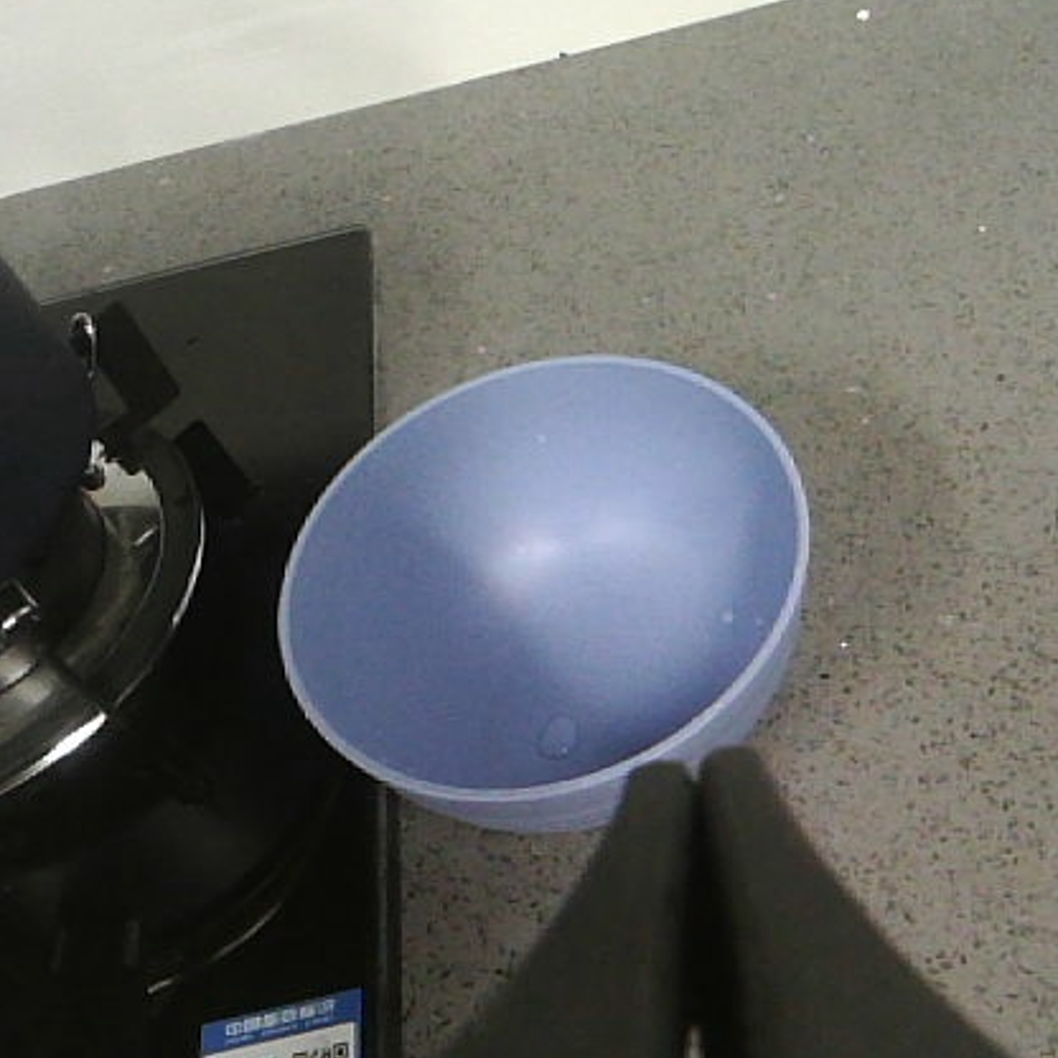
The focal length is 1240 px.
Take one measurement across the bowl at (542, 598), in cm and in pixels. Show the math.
Physical size ≈ 14.6 cm
Edge pixels: (318, 729), (786, 452)
Apparent size = √((786 - 318)² + (729 - 452)²) = 544 px
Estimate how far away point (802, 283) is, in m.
0.502
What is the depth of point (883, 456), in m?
0.440
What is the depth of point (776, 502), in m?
0.364
